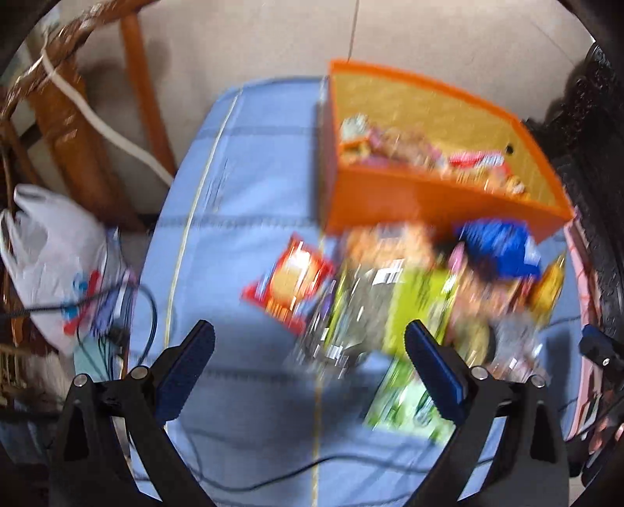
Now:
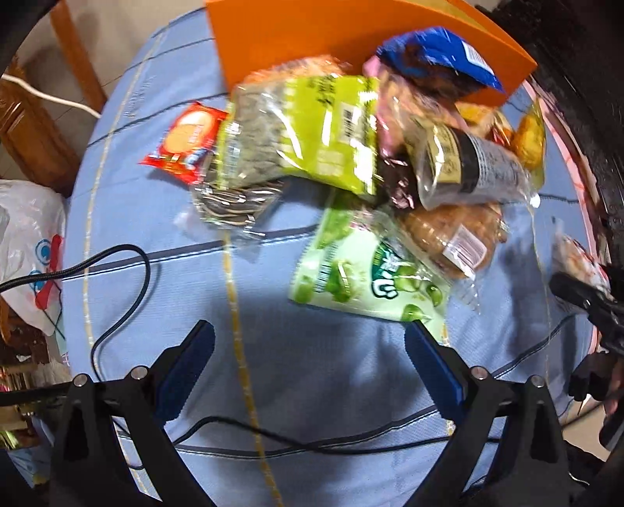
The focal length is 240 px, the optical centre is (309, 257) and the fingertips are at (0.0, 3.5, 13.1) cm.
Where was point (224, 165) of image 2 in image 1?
[332, 335]
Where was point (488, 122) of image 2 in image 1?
[519, 282]
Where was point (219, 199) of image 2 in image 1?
[321, 354]
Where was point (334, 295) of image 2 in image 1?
[390, 423]
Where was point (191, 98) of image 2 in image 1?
[280, 212]
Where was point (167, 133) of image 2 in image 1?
[270, 272]
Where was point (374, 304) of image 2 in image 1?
[413, 430]
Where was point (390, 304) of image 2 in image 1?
[423, 429]
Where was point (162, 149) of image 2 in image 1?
[266, 290]
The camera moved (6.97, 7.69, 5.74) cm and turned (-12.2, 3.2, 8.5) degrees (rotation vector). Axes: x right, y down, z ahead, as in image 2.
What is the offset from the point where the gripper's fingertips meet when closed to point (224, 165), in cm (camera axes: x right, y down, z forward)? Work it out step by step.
Match in image 1: (332, 335)
Lens distortion: too large to triangulate
Estimated depth ≈ 13.6 cm
Right of the camera ≈ -5.4 cm
Down from the camera ≈ -5.8 cm
Offset = (right, down, depth) − fingertips = (-5.4, -5.8, 13.6) − (0.0, 3.5, 13.1) = (-5.4, -9.3, 0.5) cm
Between the fingers? no
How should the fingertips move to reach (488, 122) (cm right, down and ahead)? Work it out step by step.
Match in image 1: (519, 282)
Lens distortion: too large to triangulate
Estimated depth ≈ 16.4 cm
Right of the camera ≈ 18.4 cm
Down from the camera ≈ -13.9 cm
Offset = (right, down, depth) − fingertips = (18.4, -13.9, 16.4) − (0.0, 3.5, 13.1) = (18.4, -17.4, 3.3) cm
Between the fingers? no
